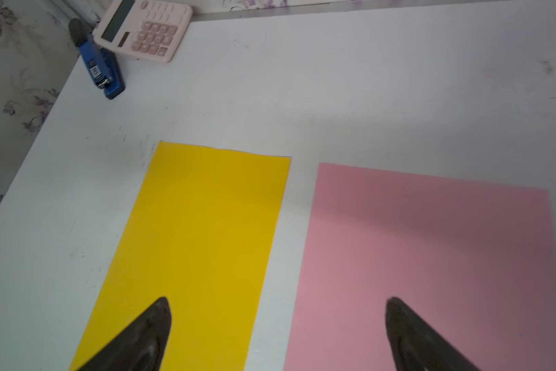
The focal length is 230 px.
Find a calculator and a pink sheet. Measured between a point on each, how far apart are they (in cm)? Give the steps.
Calculator: pixel (140, 28), depth: about 42.6 cm
Pink sheet: pixel (445, 243), depth: about 22.0 cm
Gap in the image plane: about 52.0 cm
Depth gap = 42.6 - 22.0 = 20.6 cm
Straight-line distance = sqrt(gap in the image plane^2 + depth gap^2) = sqrt(52.0^2 + 20.6^2) = 55.9 cm
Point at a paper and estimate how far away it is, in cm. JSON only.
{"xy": [195, 245], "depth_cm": 28.2}
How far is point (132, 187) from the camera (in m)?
0.34
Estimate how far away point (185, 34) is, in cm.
42.4
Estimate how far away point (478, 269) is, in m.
0.21
